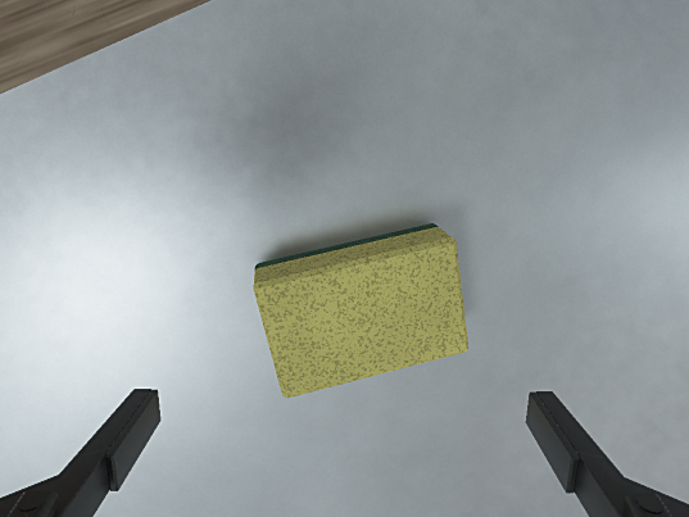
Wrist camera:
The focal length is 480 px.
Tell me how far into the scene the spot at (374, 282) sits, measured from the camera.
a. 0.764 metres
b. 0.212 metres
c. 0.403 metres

b

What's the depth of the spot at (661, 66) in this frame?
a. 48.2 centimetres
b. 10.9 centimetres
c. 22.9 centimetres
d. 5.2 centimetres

c

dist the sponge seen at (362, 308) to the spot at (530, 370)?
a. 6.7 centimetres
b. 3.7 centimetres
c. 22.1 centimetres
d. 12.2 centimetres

d

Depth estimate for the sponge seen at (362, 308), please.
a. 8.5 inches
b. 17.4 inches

a

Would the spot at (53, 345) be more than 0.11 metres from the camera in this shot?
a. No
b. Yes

b

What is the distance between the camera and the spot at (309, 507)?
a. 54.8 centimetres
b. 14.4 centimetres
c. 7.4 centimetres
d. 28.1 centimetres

d

